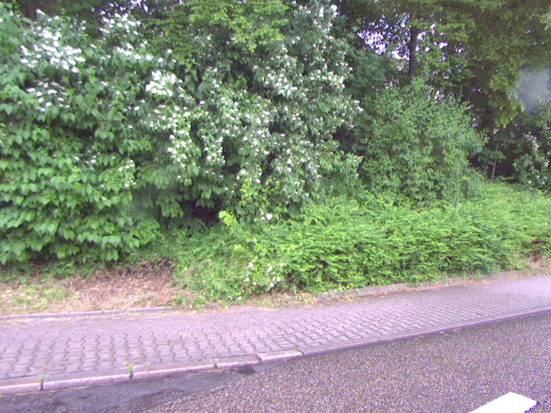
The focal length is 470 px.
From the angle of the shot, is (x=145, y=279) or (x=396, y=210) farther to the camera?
(x=396, y=210)

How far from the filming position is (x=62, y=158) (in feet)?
19.3

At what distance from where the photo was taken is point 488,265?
9.07m

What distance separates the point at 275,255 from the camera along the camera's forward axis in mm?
6836

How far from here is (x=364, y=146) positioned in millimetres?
9594

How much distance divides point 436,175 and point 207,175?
465 centimetres

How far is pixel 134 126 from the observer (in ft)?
22.0

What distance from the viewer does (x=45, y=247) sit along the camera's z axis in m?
6.85

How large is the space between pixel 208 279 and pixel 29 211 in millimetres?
2445

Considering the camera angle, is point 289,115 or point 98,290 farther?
point 289,115

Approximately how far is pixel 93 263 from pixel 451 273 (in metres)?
6.27

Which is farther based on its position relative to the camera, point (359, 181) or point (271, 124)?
point (359, 181)

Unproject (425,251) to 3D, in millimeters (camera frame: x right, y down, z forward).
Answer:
(2609, 745, 7950)

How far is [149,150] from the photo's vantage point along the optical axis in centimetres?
684

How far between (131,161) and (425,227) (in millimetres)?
4976

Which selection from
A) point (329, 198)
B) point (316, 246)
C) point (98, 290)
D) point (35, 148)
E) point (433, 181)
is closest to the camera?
point (35, 148)

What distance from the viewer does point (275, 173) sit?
7.31 m

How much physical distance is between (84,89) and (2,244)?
7.41 ft

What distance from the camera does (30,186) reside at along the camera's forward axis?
5840mm

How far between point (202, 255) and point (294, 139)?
2.26 metres

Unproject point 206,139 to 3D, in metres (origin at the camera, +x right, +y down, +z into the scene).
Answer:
(-0.97, -0.92, 6.71)

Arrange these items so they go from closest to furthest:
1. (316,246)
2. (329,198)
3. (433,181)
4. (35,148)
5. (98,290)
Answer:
(35,148) < (98,290) < (316,246) < (329,198) < (433,181)

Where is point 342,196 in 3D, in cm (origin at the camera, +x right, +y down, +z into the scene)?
(114, -16, 788)
